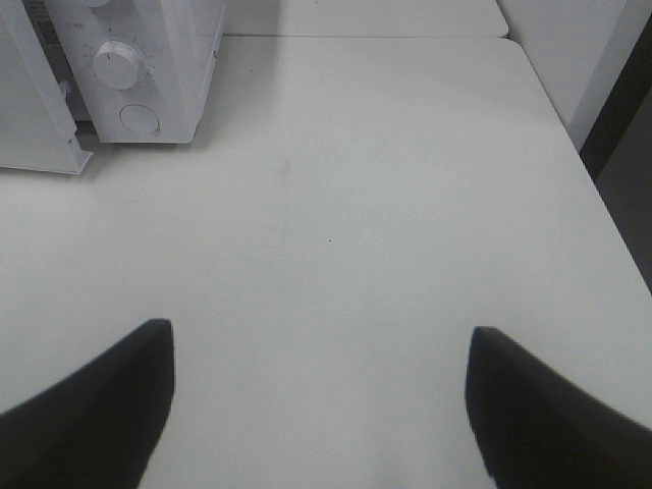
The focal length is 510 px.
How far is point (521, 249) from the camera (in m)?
0.44
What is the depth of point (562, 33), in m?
0.57
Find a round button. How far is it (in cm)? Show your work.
Pixel: (118, 65)
Endpoints: (102, 81), (134, 49)
Apparent size = √((134 - 102)² + (81 - 49)²) = 45 px
Real size ≈ 3.9 cm
Depth = focal length · real size / apparent size = 510 · 3.9 / 45 = 44.2 cm
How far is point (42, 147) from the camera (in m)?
0.46
